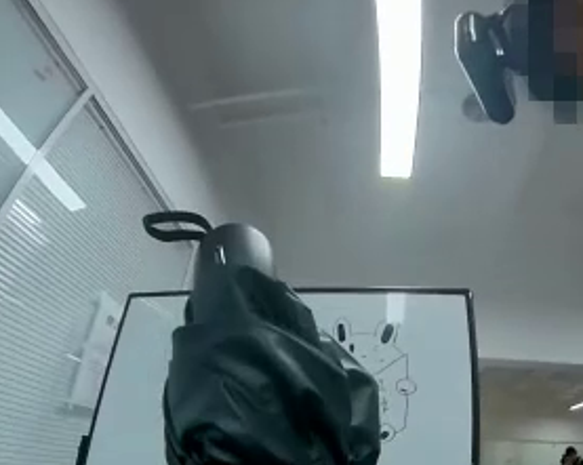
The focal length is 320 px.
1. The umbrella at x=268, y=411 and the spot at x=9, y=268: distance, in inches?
Measured in 3D, the distance from the umbrella at x=268, y=411 to the spot at x=9, y=268 is 45.0 in.
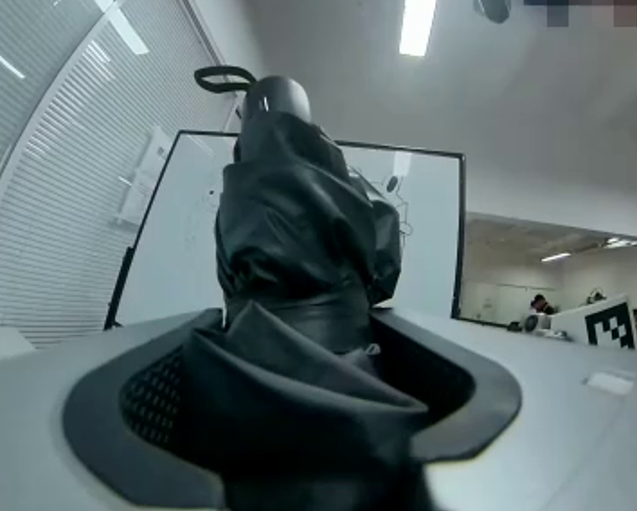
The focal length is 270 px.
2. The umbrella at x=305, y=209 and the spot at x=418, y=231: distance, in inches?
Measured in 3D, the distance from the umbrella at x=305, y=209 to the spot at x=418, y=231 is 33.2 in.
